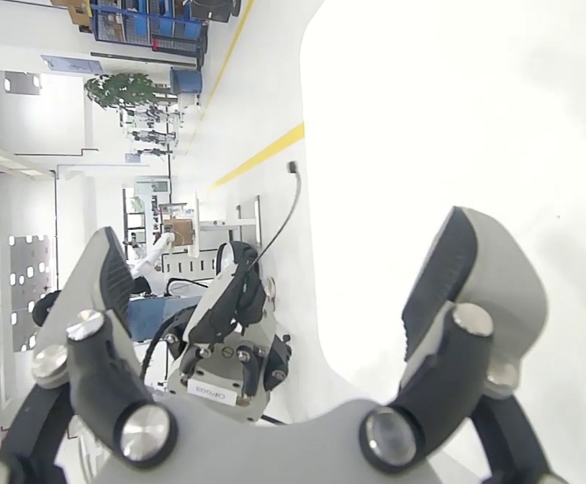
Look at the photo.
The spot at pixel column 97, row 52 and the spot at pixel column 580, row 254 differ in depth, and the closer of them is the spot at pixel column 580, row 254.
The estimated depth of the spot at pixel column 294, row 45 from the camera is 2.04 metres.
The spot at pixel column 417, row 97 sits 0.33 metres from the camera.
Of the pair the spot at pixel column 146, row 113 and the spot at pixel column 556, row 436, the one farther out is the spot at pixel column 146, row 113.
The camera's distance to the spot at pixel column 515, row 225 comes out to 0.26 metres.
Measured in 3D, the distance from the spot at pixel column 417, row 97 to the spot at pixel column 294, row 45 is 2.09 metres.
